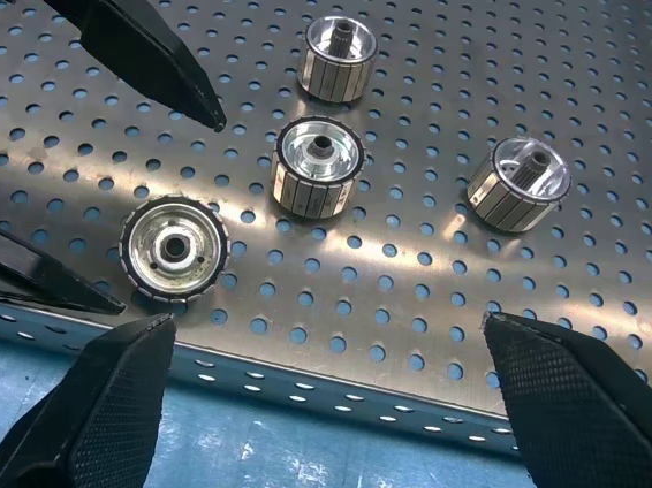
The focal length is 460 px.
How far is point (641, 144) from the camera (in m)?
0.27
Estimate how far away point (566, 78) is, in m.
0.29
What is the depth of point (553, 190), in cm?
20.2
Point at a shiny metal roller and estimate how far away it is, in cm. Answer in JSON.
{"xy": [320, 154], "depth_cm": 18.8}
